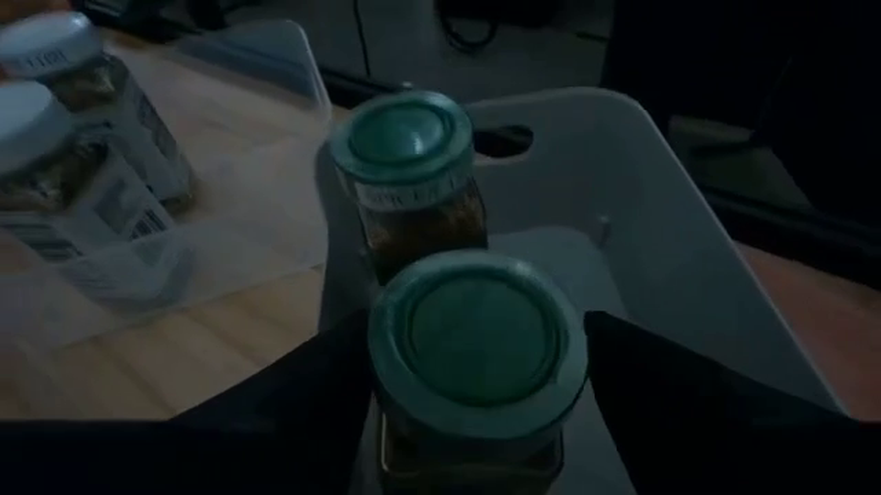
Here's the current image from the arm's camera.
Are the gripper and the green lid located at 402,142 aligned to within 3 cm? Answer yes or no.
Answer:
No.
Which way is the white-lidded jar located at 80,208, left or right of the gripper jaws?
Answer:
left
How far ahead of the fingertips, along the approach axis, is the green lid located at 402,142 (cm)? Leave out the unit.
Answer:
4
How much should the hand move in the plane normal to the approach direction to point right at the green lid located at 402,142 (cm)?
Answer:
left: 2, then up: 4
